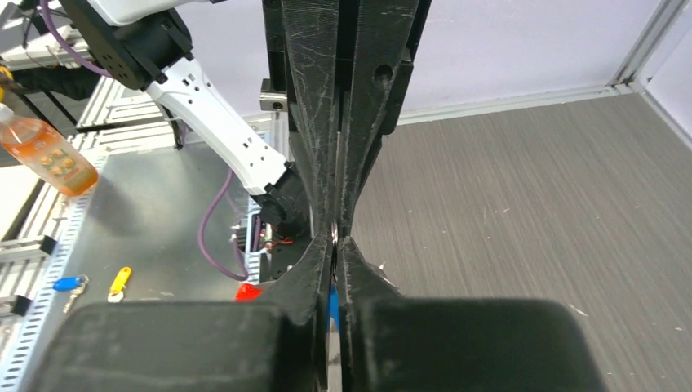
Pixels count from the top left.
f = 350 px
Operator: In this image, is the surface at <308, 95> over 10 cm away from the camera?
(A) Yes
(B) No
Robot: A
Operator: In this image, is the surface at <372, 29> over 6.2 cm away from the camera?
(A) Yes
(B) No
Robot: A
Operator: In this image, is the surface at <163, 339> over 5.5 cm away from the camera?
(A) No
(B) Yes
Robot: A
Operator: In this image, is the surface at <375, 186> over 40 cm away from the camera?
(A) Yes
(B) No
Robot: A
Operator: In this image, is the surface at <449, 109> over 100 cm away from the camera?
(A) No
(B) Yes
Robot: A
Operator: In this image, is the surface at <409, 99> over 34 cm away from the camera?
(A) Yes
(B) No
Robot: A
